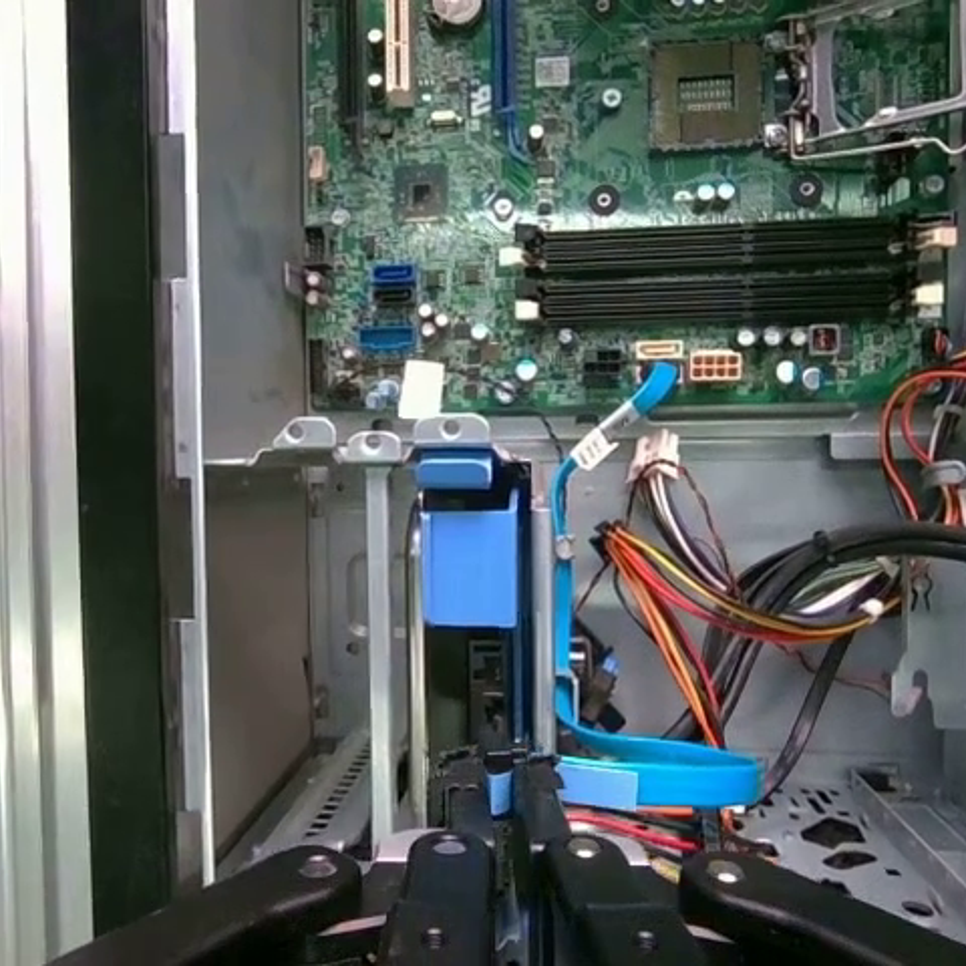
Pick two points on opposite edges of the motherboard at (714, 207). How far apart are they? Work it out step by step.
Physical size ≈ 24.5 cm
Edges: (306, 207), (948, 207)
Apparent size = 948 - 306 = 642 px
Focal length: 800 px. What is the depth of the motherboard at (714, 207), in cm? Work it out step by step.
Depth = focal length * physical size / apparent size = 800 * 24.5 / 642 = 30.5 cm
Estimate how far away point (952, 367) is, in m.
0.268
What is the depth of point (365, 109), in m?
0.321
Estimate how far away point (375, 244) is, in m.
0.322
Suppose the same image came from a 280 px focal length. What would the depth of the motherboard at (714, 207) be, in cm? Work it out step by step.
Depth = focal length * physical size / apparent size = 280 * 24.5 / 642 = 10.7 cm
